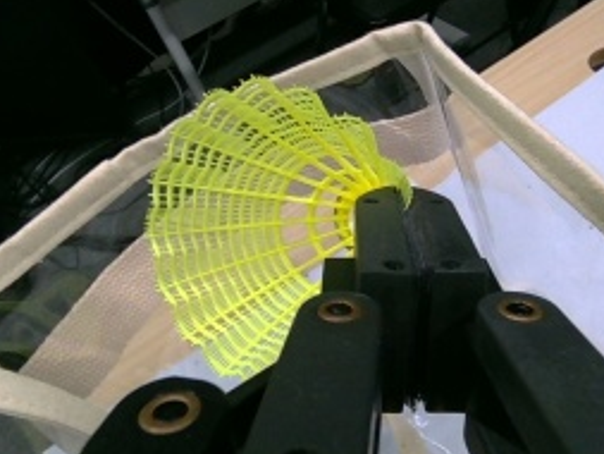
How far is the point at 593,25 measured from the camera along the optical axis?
18.92 inches

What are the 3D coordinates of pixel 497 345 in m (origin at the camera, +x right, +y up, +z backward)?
(0.026, -0.016, -0.067)

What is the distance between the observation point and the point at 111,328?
0.655 feet

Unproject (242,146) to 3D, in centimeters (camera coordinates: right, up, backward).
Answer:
(-1.7, 2.4, -15.9)

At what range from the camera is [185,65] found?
1.605 meters

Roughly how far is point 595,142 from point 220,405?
0.385m

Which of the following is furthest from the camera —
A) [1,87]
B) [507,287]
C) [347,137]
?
[1,87]

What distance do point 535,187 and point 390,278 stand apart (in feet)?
1.021

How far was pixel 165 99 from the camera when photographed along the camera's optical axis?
6.023 ft

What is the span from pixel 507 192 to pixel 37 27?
141.6cm

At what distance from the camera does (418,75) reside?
172mm

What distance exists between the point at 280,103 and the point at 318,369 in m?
0.103

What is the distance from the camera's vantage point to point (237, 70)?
1.887 m

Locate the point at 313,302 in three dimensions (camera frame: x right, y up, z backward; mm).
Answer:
(2, -11, -79)

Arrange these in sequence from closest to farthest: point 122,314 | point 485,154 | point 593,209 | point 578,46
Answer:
point 593,209
point 122,314
point 485,154
point 578,46

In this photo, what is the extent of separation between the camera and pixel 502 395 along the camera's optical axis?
0.214ft

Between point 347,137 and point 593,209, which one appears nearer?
point 593,209

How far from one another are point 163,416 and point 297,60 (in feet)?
6.098

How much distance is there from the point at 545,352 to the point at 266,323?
0.352 ft

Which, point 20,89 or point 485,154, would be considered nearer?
point 485,154

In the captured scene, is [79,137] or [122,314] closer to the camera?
[122,314]

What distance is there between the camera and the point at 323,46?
126.1 cm

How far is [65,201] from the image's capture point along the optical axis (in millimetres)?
178
